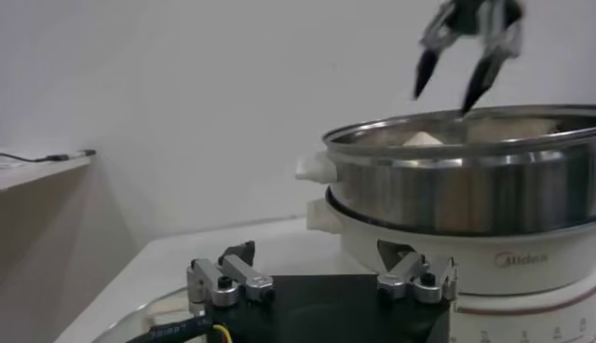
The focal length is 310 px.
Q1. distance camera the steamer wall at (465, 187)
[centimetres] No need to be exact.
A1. Maybe 23cm.

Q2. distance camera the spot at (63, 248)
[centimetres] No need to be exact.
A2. Maybe 69cm.

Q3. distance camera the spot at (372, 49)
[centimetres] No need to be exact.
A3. Maybe 64cm.

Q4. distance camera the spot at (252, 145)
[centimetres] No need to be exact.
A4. Maybe 67cm.

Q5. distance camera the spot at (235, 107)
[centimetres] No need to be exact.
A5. Maybe 64cm.

